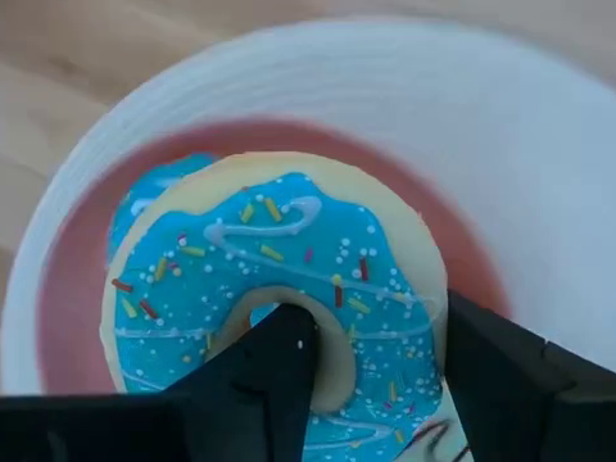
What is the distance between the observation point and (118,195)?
0.178 meters

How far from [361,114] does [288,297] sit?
0.102 meters

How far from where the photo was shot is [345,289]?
0.298 ft

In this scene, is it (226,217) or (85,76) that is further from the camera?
(85,76)

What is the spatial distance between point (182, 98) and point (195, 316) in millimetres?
121

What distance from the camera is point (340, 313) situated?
9.2 cm

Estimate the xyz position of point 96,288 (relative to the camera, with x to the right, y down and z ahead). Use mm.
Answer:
(-94, 26, 192)

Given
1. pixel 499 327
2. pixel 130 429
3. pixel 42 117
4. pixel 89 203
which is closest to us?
pixel 130 429

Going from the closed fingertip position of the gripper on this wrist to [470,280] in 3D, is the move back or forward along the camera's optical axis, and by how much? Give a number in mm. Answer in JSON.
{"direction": "forward", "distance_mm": 62}

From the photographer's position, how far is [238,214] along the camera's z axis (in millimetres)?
92

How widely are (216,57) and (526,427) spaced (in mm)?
174

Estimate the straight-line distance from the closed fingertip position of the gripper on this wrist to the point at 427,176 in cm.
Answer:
8.0

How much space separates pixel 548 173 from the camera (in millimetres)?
158

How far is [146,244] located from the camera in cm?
9.9

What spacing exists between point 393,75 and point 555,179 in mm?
76

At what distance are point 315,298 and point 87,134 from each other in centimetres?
16.2

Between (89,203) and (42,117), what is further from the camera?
(42,117)

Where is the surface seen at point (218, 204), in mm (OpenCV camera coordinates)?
(-20, -6, 94)

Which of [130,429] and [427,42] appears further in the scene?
[427,42]

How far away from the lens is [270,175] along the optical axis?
0.094 metres

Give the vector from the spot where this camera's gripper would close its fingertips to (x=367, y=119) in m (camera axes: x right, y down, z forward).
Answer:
(0.007, -0.065, 0.062)

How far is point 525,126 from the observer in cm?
15.7

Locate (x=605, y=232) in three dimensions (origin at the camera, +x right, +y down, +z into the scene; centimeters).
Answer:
(11.7, 0.1, 15.6)

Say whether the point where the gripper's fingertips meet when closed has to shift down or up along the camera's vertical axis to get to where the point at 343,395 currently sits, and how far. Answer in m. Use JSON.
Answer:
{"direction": "down", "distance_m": 0.019}

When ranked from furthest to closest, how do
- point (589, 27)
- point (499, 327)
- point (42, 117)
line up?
point (42, 117)
point (589, 27)
point (499, 327)

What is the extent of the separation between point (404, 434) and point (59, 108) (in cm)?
20.5

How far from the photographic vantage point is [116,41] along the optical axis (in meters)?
0.192
